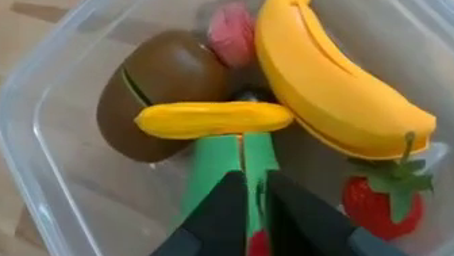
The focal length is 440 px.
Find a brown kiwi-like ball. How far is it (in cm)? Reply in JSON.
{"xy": [172, 71], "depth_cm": 19.8}
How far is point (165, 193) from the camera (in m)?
0.24
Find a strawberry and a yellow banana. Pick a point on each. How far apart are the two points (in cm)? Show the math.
Strawberry: pixel (381, 201), depth ~ 18.5 cm
Yellow banana: pixel (349, 107), depth ~ 18.1 cm
Difference in the image plane ~ 4.2 cm
Depth difference = 18.5 - 18.1 = 0.4 cm
Straight-line distance = sqrt(difference in the image plane**2 + depth difference**2) = sqrt(4.2**2 + 0.4**2) = 4.2 cm
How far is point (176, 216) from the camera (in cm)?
24.0
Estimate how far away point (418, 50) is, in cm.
21.1
